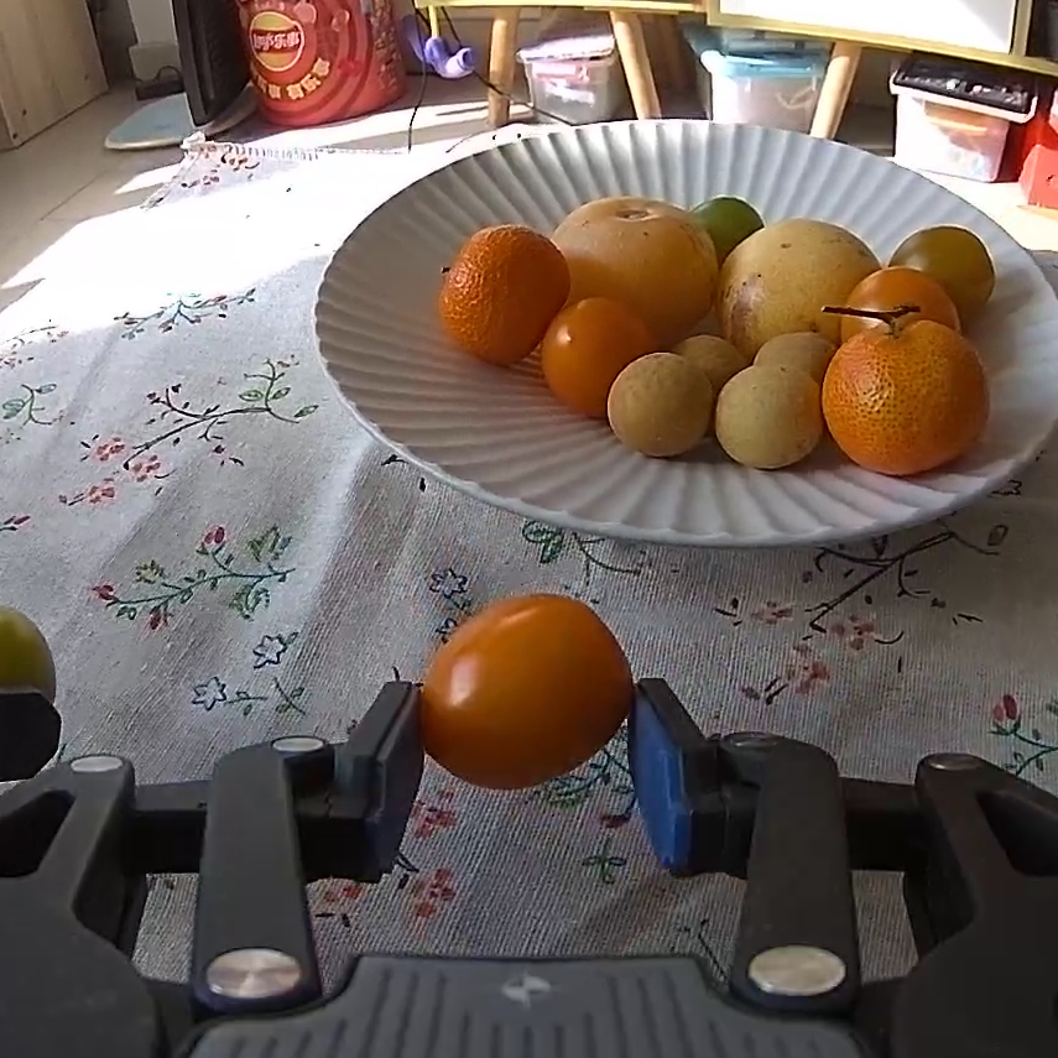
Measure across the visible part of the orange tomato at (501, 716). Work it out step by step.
Actual size ~ 3.0 cm
Opposite edges: (448, 770), (599, 618)
Size in pixels = sqrt((599 - 448)**2 + (770 - 618)**2) = 214 px
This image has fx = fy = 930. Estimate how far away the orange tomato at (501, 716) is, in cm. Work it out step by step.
Depth = focal length * actual size / size in pixels = 930 * 3.0 / 214 = 13.0 cm
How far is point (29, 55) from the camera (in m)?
1.435
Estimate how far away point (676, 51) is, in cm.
110.6
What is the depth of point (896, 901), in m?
0.145
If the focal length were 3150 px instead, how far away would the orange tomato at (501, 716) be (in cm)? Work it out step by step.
Depth = focal length * actual size / size in pixels = 3150 * 3.0 / 214 = 44.2 cm
